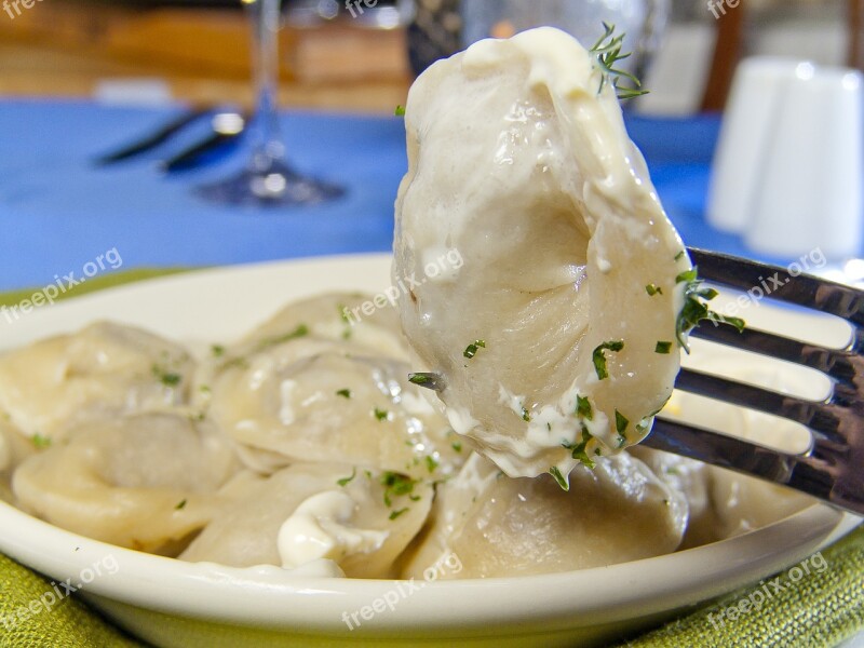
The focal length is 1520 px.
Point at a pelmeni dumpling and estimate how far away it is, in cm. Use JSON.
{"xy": [536, 254], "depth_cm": 17.7}
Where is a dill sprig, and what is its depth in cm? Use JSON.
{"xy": [609, 62], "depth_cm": 16.3}
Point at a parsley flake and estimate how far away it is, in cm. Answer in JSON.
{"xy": [698, 308], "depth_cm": 16.3}
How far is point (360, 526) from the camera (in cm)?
20.5
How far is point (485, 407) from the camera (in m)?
0.182
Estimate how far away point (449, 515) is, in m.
0.208
